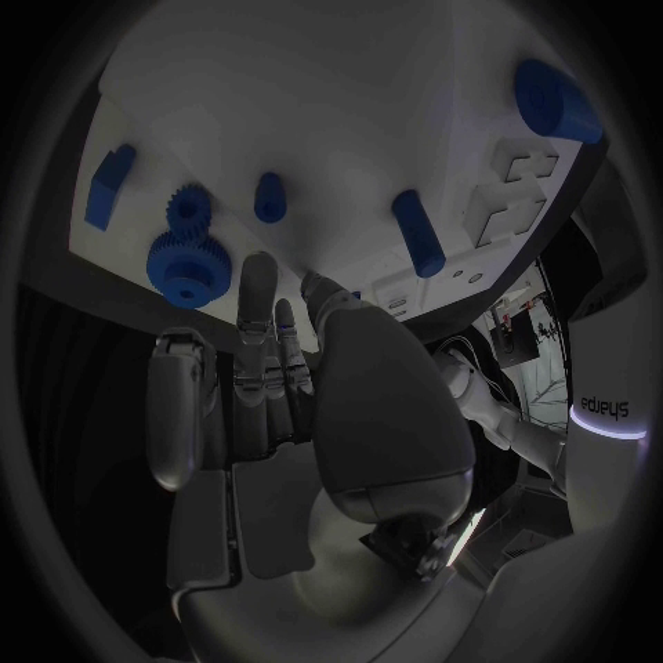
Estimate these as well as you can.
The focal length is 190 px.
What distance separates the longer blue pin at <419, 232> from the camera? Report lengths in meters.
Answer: 0.079 meters
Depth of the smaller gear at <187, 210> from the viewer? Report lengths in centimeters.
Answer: 7.2 centimeters
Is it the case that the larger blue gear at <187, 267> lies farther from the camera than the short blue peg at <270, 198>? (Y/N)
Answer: Y
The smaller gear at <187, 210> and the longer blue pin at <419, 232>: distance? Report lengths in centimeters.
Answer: 11.9 centimeters
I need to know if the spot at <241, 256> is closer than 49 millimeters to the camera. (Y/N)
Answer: N
